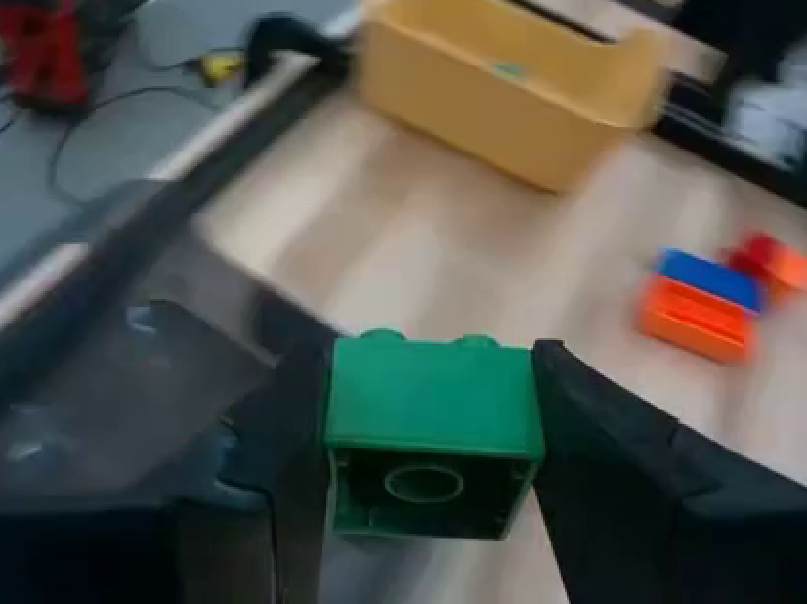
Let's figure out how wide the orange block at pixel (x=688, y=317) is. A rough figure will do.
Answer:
4cm.
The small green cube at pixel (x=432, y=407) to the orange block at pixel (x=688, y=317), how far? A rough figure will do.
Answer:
34cm.
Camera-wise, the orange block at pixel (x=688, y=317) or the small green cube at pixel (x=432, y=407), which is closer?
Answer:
The small green cube.
